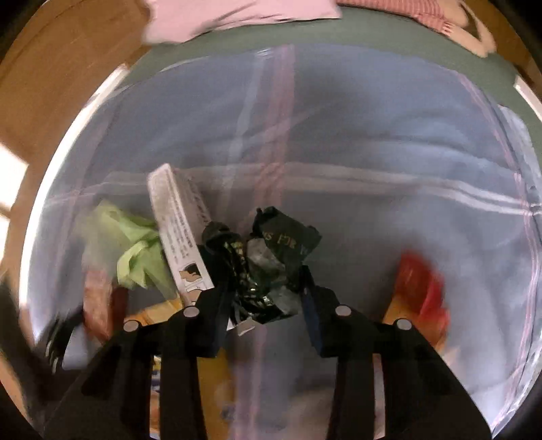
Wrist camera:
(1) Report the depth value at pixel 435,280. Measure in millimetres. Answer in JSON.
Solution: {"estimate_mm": 94}
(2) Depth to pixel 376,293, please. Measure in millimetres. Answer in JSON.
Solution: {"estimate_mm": 124}
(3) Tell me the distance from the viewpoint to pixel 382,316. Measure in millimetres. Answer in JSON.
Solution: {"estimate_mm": 117}
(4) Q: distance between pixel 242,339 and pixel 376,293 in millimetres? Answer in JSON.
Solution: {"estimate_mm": 100}
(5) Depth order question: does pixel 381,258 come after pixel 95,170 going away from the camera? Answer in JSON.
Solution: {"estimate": false}
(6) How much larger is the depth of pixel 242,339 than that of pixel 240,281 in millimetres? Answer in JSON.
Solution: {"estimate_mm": 31}
